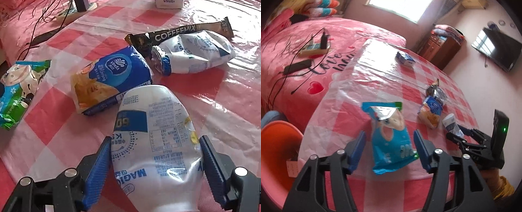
(1) Need to know how much deeper the white pouch near column 195, row 53 is than the crushed white cup near column 157, row 148. (Unit: inches)
Solution: about 2.3 in
(2) Need to know how much deeper pixel column 42, row 59 is than the coffee sachet near column 173, row 33. (Unit: inches)
Solution: about 2.4 in
(3) Need to know how much deeper pixel column 117, row 24 is than pixel column 236, row 94. (Unit: inches)
Solution: about 4.6 in
(4) Need to know how much deeper pixel column 85, row 37 is than the tissue pack near column 111, row 78. (Unit: inches)
Solution: about 3.9 in
(5) Need to know how much deeper pixel column 223, row 23 is than pixel column 187, row 197. (Unit: inches)
Solution: about 4.1 in
